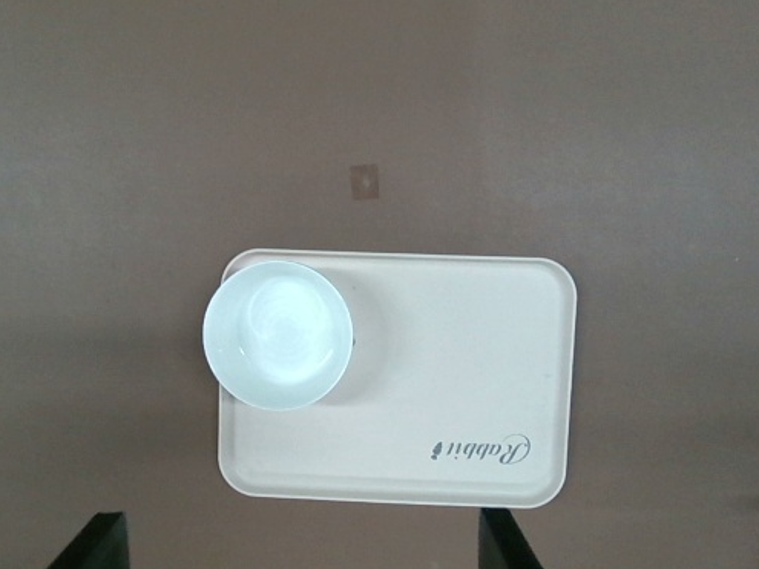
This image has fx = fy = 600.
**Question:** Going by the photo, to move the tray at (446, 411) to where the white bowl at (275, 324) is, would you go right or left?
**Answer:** left

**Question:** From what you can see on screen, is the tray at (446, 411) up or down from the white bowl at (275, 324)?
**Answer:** down

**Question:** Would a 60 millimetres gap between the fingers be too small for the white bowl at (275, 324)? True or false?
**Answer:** true

